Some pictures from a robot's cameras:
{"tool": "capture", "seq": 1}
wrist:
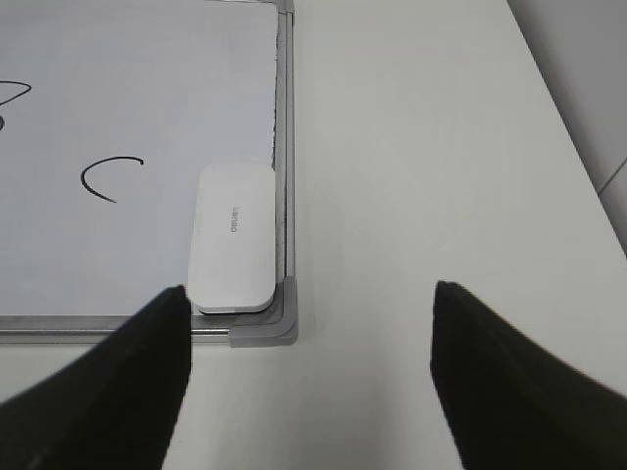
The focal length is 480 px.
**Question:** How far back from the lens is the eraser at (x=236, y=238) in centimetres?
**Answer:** 35.1 centimeters.

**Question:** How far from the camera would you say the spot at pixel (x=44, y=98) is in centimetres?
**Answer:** Approximately 47.7 centimeters.

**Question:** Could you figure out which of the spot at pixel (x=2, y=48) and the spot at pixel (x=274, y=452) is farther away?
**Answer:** The spot at pixel (x=2, y=48), it's more distant.

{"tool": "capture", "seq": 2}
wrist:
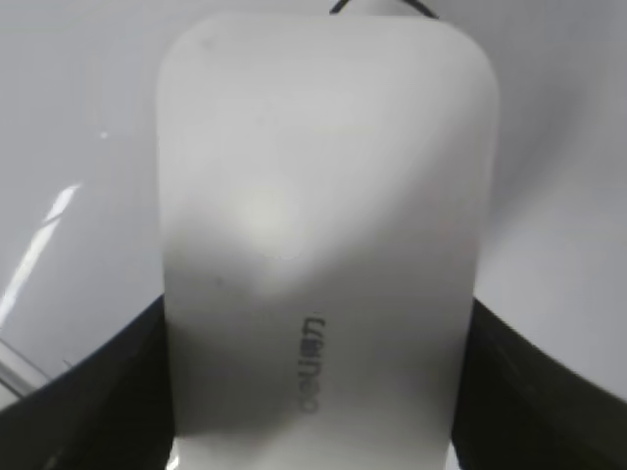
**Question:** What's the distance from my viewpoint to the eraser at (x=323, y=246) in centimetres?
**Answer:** Somewhere near 9.0 centimeters.

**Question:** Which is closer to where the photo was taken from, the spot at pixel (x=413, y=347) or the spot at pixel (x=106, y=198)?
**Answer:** The nearer one is the spot at pixel (x=413, y=347).

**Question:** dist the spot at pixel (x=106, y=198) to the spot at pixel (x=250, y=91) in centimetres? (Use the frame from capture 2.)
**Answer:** 20.2 centimeters or so.

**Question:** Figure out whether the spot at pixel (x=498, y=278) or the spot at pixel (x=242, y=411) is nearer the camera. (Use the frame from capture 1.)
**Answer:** The spot at pixel (x=242, y=411) is the nearer one.

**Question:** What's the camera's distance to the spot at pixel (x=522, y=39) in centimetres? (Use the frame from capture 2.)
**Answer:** Estimated at 20.9 centimeters.

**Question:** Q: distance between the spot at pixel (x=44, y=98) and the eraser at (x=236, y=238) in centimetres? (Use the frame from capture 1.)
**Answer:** 27.7 centimeters

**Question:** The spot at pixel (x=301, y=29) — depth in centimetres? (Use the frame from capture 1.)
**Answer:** That's 58.3 centimeters.

